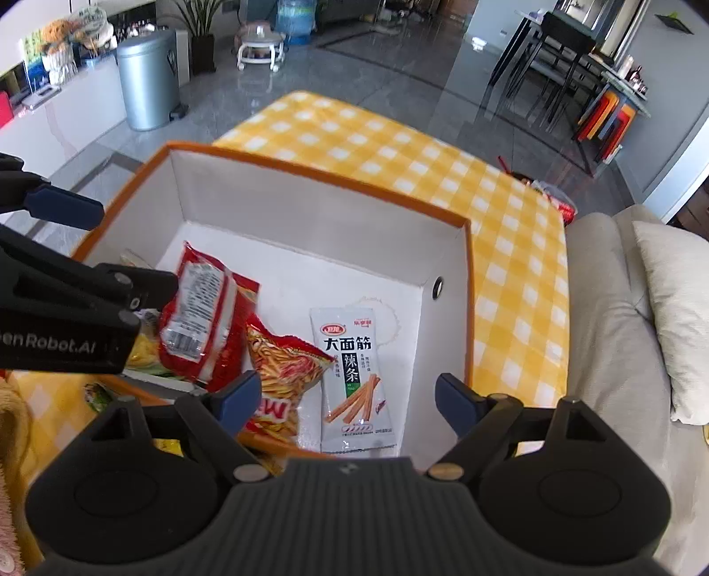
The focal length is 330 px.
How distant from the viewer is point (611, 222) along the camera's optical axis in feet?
2.025

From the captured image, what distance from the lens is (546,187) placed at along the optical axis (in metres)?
0.834

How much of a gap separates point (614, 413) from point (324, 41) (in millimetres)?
2645

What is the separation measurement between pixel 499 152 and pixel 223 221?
157.8cm

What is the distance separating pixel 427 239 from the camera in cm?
29.9

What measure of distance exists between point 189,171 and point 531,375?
0.425 m

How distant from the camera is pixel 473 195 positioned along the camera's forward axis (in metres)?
0.479

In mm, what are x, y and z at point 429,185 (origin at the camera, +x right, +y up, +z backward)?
(119, 170, -465)

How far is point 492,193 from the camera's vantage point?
1.624 feet

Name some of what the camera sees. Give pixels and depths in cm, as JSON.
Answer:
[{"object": "orange-red chip bag", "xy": [283, 372], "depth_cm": 24.3}, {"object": "white spicy-strip packet", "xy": [354, 367], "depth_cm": 29.4}, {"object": "red packet", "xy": [199, 310], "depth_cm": 24.4}]

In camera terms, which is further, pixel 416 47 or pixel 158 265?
pixel 416 47

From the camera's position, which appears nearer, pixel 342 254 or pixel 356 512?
pixel 356 512

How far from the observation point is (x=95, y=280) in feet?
0.268

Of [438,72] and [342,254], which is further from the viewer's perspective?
[438,72]

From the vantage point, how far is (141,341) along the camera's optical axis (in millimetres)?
219

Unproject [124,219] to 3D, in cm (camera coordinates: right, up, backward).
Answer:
(-19.2, 6.9, -23.0)

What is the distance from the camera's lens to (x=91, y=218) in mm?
146

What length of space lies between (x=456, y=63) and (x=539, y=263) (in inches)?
109.29
